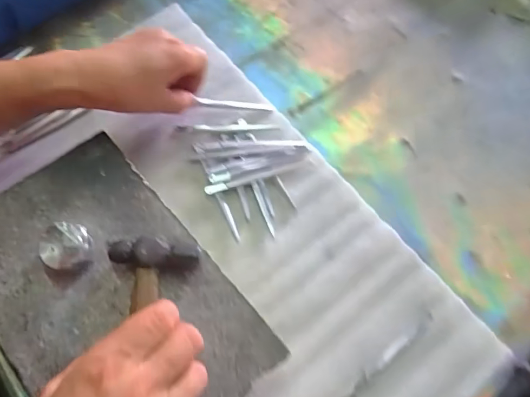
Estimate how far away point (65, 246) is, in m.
0.292
